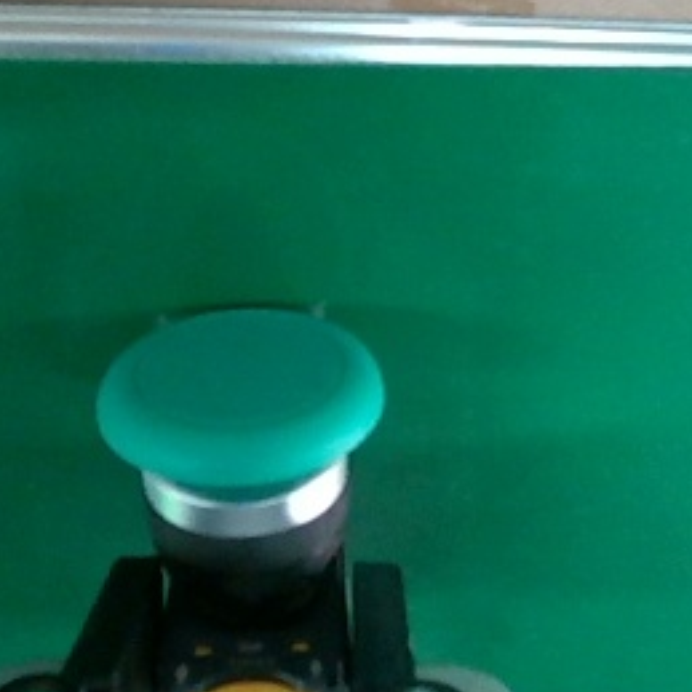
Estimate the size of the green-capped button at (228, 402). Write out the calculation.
Real span ≈ 3.7 cm
Endpoints: (99, 424), (381, 377)
Span in pixels = sqrt((381 - 99)^2 + (424 - 377)^2) = 286 px
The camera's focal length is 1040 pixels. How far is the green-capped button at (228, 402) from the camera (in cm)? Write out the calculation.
Depth = focal length * real span / span in pixels = 1040 * 3.7 / 286 = 13.5 cm
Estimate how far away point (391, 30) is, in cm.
14.7
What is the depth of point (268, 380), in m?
0.135
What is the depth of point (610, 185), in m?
0.152
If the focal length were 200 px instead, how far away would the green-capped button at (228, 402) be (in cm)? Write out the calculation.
Depth = focal length * real span / span in pixels = 200 * 3.7 / 286 = 2.6 cm
